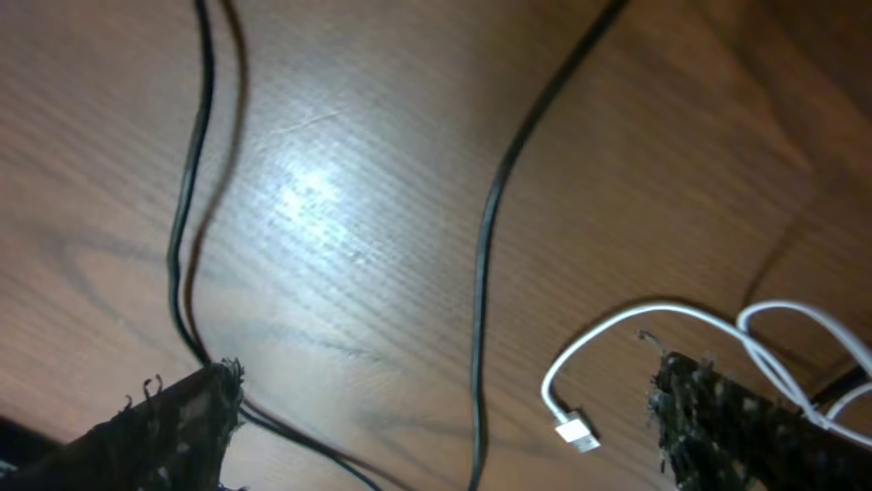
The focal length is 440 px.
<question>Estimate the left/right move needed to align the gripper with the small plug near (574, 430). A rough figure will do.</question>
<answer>8 centimetres to the right</answer>
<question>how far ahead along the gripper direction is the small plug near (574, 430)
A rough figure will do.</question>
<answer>~10 centimetres</answer>
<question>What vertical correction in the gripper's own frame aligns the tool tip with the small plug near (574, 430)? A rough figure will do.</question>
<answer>12 centimetres down</answer>
